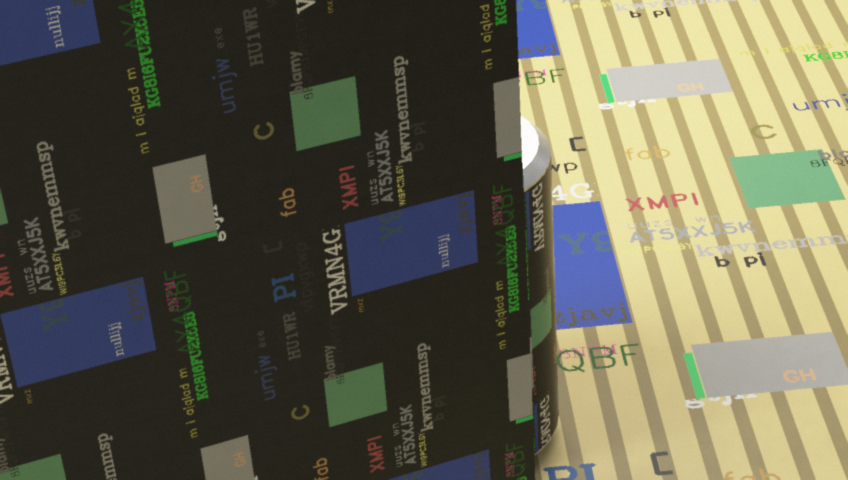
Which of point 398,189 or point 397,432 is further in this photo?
point 397,432

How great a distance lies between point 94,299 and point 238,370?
0.051 metres

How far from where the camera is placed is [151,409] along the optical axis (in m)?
0.528

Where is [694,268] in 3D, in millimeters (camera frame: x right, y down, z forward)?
(111, 12, 771)

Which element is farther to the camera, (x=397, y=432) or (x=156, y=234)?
(x=397, y=432)

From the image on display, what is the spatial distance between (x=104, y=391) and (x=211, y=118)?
87 mm

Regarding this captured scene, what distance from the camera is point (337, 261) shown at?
525mm

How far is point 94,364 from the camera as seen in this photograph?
51.3 centimetres

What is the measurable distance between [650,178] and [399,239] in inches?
12.61

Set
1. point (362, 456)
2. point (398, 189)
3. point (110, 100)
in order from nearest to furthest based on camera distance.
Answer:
point (110, 100) < point (398, 189) < point (362, 456)

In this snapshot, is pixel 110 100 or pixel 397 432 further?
pixel 397 432

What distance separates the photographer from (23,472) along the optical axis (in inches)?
20.60

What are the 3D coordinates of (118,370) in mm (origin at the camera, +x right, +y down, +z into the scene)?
(-84, 36, 517)

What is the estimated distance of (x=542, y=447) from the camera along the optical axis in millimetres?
678

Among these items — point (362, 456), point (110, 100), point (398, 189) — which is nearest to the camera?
point (110, 100)

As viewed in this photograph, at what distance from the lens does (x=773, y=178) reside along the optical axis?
82.3cm

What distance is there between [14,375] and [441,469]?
0.142 metres

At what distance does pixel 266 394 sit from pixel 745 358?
0.247 metres

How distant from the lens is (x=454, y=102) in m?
0.511

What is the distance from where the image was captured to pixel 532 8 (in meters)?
0.969

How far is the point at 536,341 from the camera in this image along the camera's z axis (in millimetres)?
650

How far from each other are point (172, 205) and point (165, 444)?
3.11 inches

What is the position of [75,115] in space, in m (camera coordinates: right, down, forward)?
(-0.087, -0.031, 0.472)
